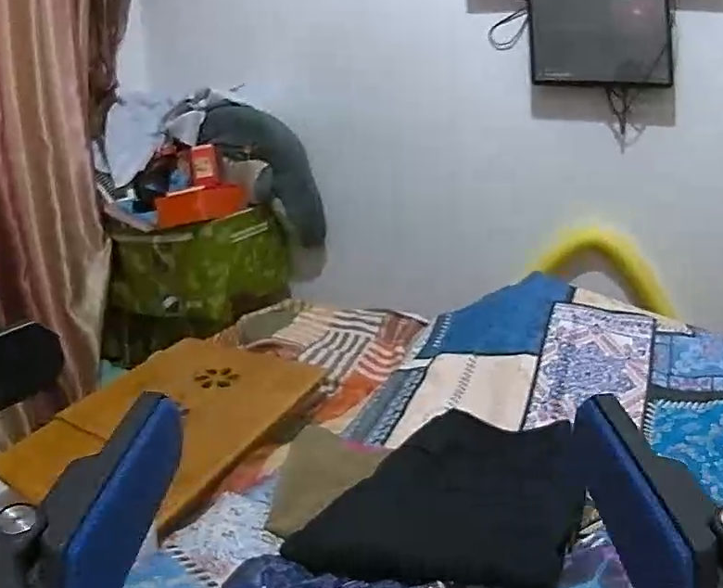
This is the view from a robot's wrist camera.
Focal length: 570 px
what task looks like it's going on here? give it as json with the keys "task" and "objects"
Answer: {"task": "probably handling or folding clothes on a bed", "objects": ["black cloth", "olive-brown cloth"]}
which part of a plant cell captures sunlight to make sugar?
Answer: the chloroplast
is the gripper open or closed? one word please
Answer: open
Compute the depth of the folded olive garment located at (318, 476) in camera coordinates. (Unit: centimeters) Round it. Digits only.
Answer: 58
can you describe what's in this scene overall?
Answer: it's a room with a bed covered in a colorful patchwork-print sheet, with dark and olive-brown cloth and a wooden board or folding table lying on it. behind it there's an overstuffed green bag with orange boxes on top, a shiny curtain on the left, and a dark screen mounted on the pale wall. two blue gripper jaws stick in from the bottom.
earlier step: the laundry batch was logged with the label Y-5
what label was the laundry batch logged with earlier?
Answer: label Y-5
